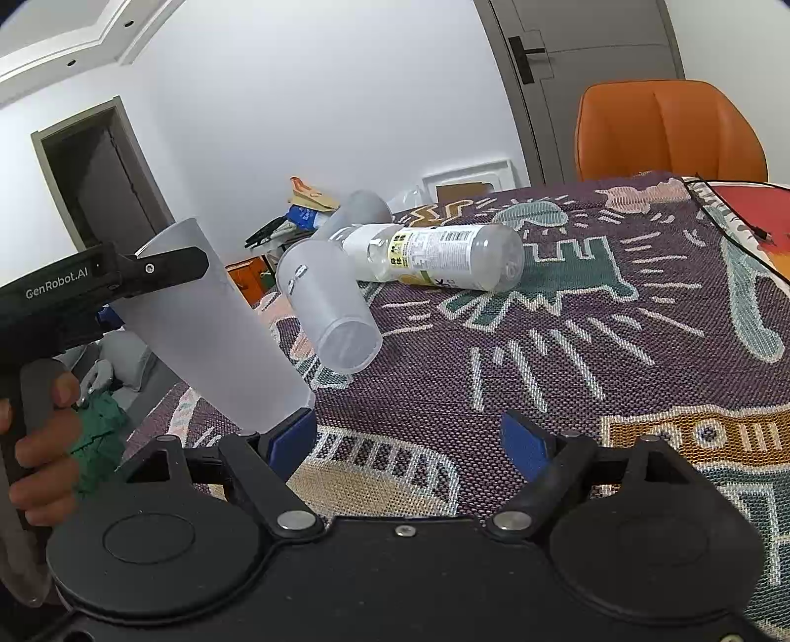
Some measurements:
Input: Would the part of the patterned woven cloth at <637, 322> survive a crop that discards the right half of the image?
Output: no
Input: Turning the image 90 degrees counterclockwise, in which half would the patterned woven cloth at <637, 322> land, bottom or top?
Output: top
